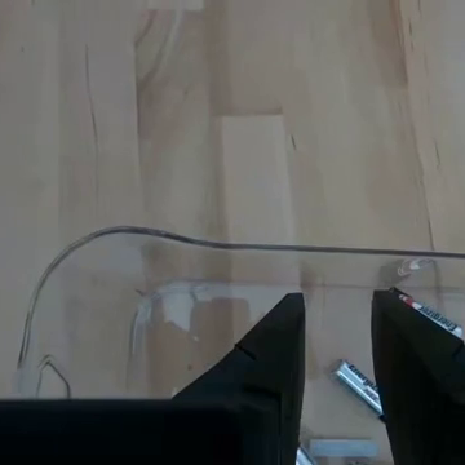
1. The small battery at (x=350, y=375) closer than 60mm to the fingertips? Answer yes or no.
No.
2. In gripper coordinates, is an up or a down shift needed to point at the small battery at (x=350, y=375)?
Down.
